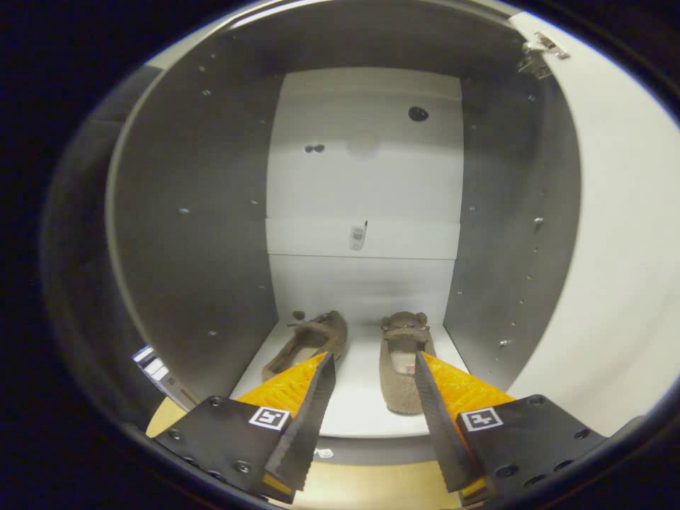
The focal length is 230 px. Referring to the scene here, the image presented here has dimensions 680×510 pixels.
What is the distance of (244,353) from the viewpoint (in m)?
0.30

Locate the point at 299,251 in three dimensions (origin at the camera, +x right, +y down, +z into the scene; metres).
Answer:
(-0.074, -0.007, 0.412)

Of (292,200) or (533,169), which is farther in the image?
(292,200)

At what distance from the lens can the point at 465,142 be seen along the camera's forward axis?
0.32 metres

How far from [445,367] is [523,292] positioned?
0.14 m

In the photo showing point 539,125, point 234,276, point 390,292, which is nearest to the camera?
point 539,125

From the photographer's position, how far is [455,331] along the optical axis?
0.35m

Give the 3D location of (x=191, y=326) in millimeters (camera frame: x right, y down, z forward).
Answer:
(-167, 84, 204)

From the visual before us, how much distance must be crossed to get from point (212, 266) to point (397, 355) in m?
0.30

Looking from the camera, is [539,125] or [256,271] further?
[256,271]

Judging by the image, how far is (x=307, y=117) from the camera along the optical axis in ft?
1.15

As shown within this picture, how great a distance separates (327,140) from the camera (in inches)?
14.14

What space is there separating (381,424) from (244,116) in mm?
495

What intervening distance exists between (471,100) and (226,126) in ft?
1.26

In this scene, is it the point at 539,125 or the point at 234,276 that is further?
the point at 234,276

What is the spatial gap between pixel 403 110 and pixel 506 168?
234 mm

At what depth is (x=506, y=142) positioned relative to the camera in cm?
19.3

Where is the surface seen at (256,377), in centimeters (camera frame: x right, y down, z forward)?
(-13.4, 20.1, 28.2)

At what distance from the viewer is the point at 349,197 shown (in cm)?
38.0

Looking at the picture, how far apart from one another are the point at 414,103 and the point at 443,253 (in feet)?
1.08

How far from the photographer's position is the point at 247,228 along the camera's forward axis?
0.34 m

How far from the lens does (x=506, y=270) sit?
212mm

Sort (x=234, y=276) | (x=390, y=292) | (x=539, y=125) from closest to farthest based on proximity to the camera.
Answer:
(x=539, y=125), (x=234, y=276), (x=390, y=292)
